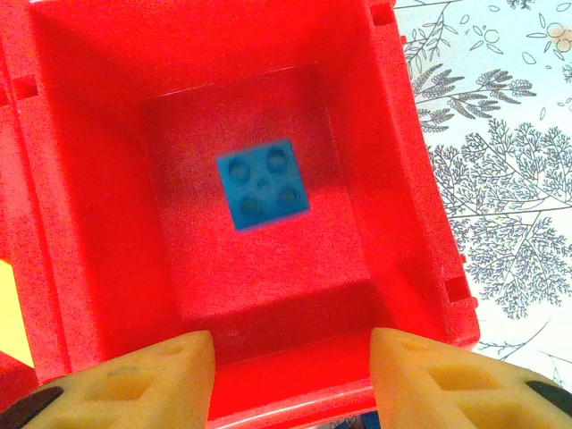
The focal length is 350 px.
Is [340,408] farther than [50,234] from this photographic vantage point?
Yes

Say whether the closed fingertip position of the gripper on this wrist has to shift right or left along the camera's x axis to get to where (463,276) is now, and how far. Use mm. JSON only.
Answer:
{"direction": "right", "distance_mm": 52}

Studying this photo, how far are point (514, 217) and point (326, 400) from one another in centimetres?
14.0

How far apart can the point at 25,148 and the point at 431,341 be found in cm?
12.4

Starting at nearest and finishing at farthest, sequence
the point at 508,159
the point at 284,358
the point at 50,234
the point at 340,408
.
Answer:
the point at 50,234
the point at 340,408
the point at 284,358
the point at 508,159

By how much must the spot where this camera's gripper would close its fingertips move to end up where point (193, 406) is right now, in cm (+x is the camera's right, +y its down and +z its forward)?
(-2.2, 0.6, -1.9)

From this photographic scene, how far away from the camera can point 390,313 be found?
162 millimetres

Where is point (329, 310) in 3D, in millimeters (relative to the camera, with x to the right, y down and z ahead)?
(21, 49, 178)

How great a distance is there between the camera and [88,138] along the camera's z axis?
4.74 inches

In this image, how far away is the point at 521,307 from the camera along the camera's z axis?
18.6cm

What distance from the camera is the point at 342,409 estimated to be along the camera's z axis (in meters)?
0.144

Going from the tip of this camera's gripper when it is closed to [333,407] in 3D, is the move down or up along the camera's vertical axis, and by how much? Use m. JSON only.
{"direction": "down", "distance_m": 0.043}

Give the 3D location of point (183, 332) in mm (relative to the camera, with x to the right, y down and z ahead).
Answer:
(-52, 58, 172)

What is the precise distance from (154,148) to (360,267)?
0.122m

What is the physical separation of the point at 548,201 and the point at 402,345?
0.542 ft

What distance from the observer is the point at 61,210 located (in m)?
0.101

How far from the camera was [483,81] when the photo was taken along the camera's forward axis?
0.191m

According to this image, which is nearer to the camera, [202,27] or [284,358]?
[202,27]

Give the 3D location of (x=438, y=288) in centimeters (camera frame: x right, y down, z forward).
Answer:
(4.6, 2.3, 10.6)

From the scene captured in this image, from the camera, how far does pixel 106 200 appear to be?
4.85 inches

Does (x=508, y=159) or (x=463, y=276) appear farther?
(x=508, y=159)

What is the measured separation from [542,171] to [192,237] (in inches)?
7.56

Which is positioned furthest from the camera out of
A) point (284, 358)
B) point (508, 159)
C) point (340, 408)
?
point (508, 159)

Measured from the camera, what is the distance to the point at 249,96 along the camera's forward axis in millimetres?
182

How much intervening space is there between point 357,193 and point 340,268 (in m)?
0.041

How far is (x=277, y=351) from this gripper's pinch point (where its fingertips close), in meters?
0.090

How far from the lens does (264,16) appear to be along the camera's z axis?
0.436 feet
